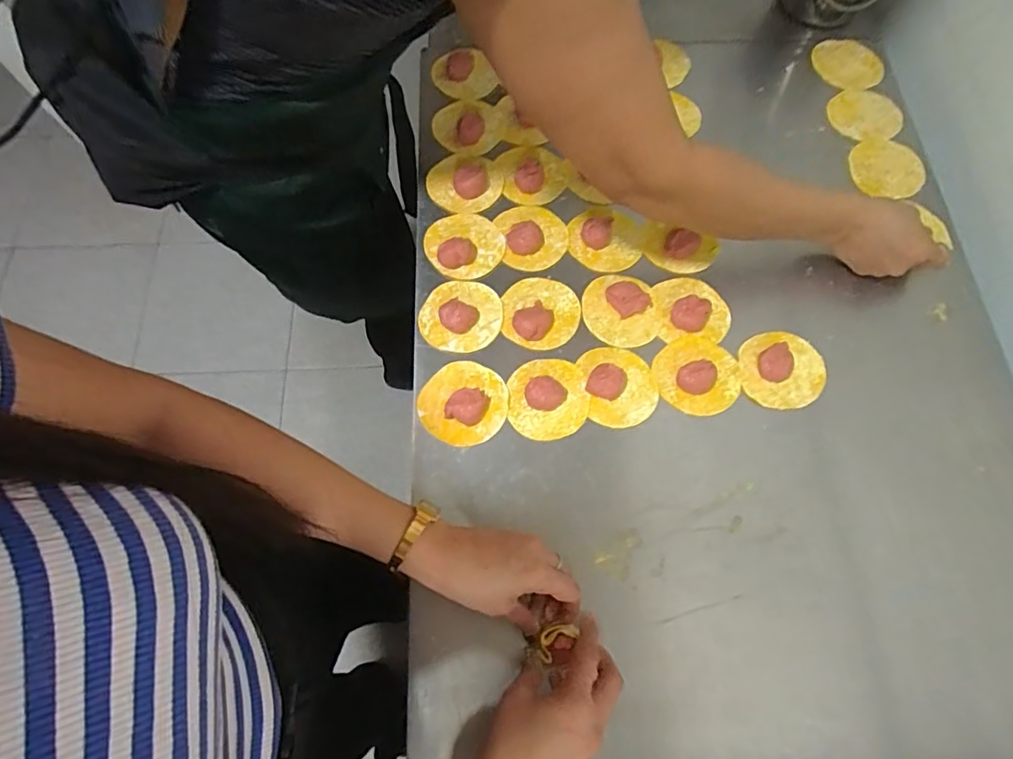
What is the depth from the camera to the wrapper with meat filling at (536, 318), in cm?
55.8
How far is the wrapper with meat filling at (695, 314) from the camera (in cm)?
55.8
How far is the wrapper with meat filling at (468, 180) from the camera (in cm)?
61.7
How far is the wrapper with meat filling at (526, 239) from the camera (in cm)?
59.1
